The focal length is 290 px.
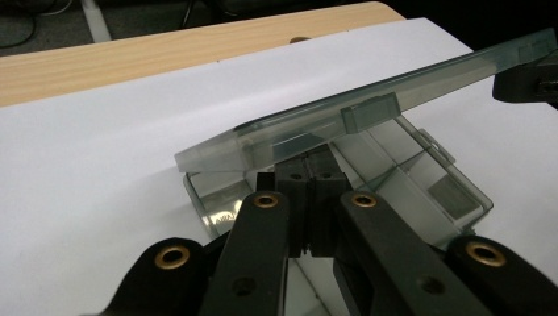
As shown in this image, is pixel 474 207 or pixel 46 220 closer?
pixel 46 220

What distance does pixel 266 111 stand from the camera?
290 mm

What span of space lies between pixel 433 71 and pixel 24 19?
5.472 feet

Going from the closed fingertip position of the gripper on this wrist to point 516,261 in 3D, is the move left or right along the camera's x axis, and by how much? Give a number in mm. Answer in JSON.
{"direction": "right", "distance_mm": 37}

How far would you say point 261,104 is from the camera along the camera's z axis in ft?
0.966

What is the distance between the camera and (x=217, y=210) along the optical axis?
0.717 feet

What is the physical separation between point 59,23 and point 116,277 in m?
1.499

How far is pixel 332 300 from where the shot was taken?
194 mm

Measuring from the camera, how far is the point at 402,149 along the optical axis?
0.242 metres

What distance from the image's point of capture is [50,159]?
218mm

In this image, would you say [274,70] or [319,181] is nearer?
[319,181]

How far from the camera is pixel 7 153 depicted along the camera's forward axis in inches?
8.45

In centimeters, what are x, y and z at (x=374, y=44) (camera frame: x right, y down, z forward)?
(13.6, -16.3, 40.5)

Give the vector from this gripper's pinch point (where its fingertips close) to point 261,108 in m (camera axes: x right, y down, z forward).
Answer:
(-0.028, -0.052, 0.180)

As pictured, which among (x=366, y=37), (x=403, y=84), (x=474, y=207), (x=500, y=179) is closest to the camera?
(x=403, y=84)

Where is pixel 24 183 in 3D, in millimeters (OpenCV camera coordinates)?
(-184, 18, 204)

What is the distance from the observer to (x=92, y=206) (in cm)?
20.4

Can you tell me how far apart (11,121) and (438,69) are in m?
0.304

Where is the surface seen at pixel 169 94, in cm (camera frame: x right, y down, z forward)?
(-10.8, -6.3, 28.0)

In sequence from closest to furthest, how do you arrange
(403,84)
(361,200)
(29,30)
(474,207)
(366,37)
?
(361,200), (403,84), (474,207), (366,37), (29,30)

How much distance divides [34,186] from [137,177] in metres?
0.068

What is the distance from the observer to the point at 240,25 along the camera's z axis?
16.08 inches

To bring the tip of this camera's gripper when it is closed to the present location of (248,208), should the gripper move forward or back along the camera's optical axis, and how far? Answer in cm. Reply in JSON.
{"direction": "back", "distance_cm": 4.0}

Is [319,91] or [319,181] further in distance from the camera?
[319,91]

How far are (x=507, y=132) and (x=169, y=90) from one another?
0.395 metres

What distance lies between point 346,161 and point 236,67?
0.543ft

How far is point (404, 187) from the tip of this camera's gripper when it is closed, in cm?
14.4
